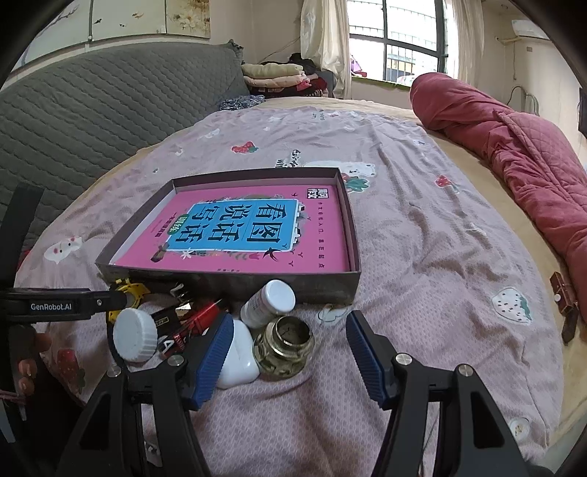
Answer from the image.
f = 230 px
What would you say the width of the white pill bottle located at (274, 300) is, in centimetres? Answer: About 2.3 cm.
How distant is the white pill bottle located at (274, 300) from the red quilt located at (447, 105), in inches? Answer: Best guess: 38.6 in.
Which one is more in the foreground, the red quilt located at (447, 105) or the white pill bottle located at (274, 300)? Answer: Closer: the white pill bottle
